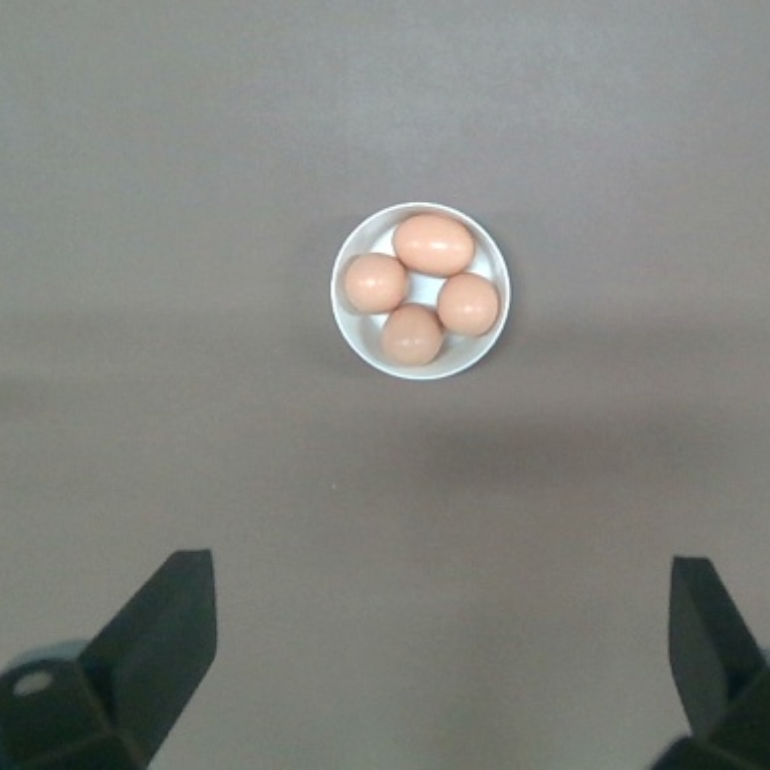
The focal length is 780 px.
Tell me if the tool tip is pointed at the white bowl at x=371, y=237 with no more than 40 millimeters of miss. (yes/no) No.
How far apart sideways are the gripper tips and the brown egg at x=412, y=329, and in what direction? Left 45 millimeters.
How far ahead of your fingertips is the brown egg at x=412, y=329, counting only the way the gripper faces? 356 millimeters.
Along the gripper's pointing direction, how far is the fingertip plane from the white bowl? 378 millimeters.
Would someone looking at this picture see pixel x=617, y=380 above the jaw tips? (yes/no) Yes.
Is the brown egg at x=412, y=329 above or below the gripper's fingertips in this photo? Above.
